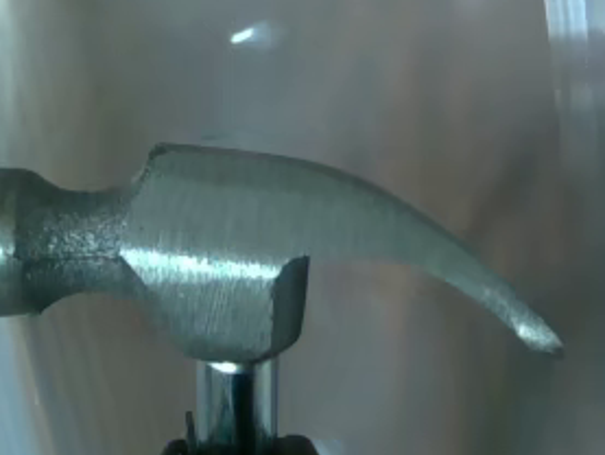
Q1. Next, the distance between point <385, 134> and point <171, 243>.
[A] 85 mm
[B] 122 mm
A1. B

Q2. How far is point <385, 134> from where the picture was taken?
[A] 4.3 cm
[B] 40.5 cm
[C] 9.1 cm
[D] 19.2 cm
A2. D

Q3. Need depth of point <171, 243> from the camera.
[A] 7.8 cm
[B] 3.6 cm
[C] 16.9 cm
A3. A

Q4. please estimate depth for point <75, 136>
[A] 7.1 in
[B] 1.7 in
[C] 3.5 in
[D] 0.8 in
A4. A

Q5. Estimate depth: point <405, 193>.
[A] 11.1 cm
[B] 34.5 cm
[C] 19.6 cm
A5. C

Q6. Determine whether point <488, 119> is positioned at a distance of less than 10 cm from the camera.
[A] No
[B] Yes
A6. A

